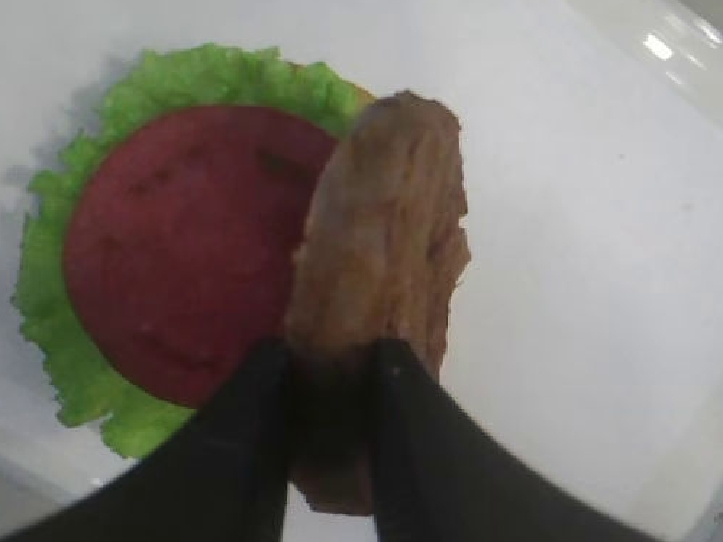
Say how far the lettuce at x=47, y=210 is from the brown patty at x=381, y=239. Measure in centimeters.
Around 11.2 cm.
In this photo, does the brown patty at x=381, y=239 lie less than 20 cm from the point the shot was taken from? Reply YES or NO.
YES.
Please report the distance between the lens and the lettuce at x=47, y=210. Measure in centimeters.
Around 18.6 cm.
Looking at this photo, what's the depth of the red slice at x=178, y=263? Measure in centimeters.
Around 18.8 cm.
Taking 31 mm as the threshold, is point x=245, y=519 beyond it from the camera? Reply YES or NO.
YES.
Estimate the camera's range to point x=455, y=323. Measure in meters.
Around 0.229 m.
